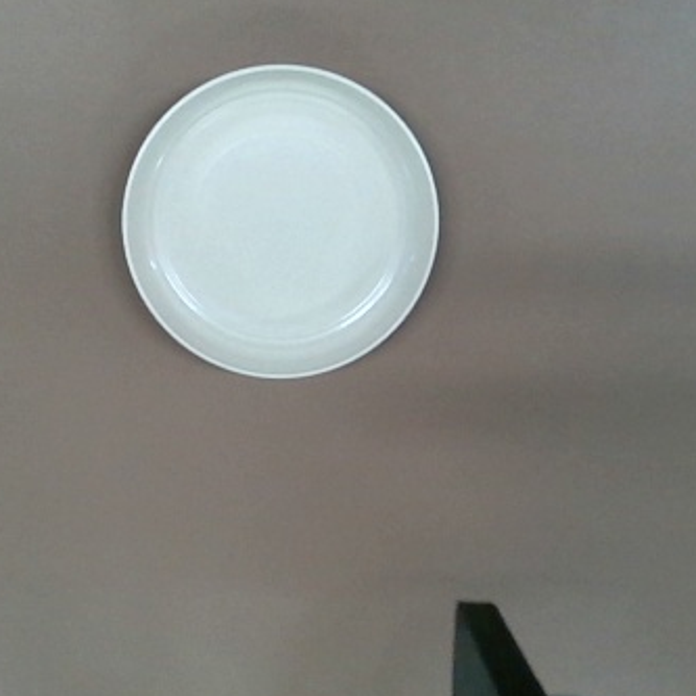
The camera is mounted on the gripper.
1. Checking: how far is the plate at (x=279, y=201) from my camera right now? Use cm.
about 52.2 centimeters
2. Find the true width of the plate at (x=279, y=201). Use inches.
about 7.8 inches
